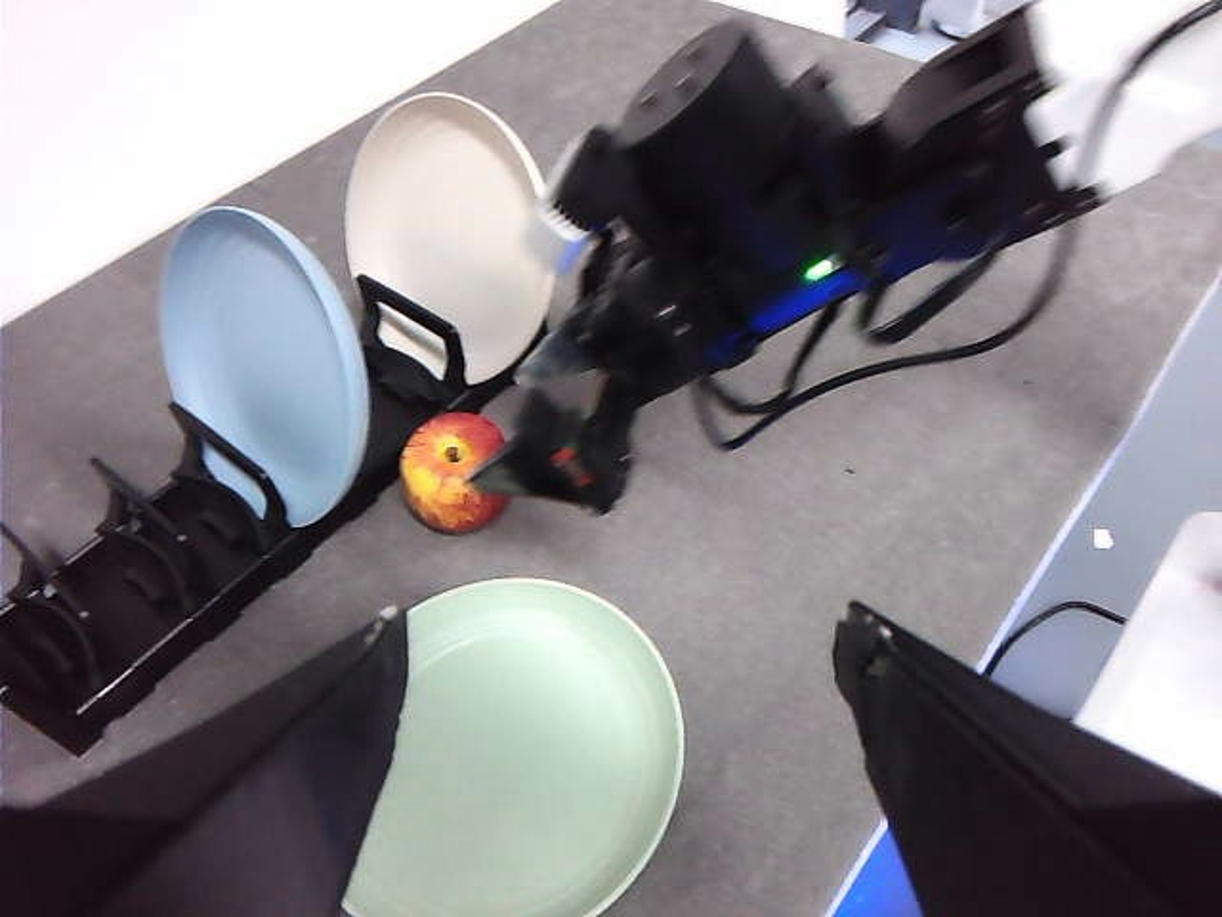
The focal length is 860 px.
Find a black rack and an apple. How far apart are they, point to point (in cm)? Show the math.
Black rack: at (96, 621), depth ≈ 53.9 cm
Apple: at (447, 447), depth ≈ 54.1 cm
Gap in the image plane ≈ 24.2 cm
Depth gap = 54.1 − 53.9 = 0.2 cm
Straight-line distance = √(gap in the image plane² + depth gap²) = √(24.2² + 0.2²) = 24.2 cm
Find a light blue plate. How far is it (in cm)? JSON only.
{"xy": [260, 348], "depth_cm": 56.5}
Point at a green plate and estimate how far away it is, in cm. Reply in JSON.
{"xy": [527, 797], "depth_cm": 46.0}
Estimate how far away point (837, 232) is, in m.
0.32
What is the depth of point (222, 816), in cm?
8.1
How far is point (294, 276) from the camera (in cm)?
51.6
